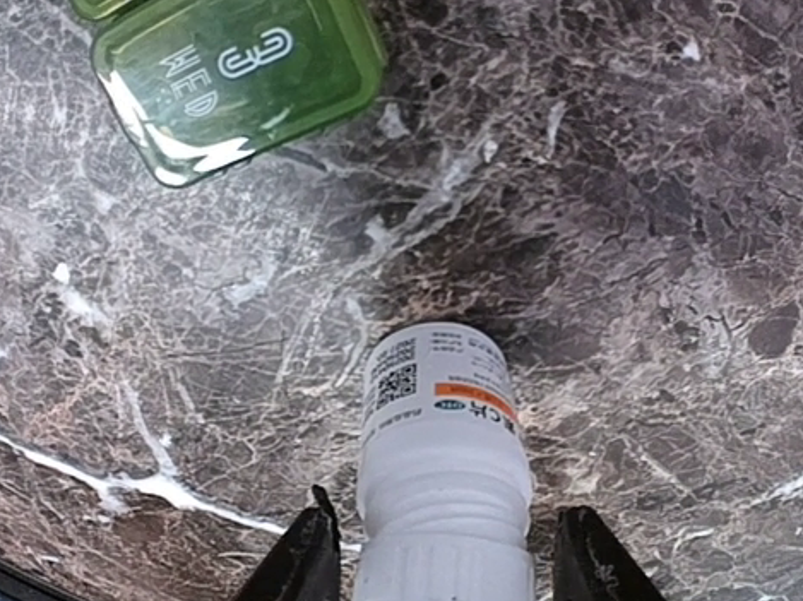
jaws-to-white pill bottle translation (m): 0.000 to the left, then 0.011 up, then 0.004 forward
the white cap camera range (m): 0.076
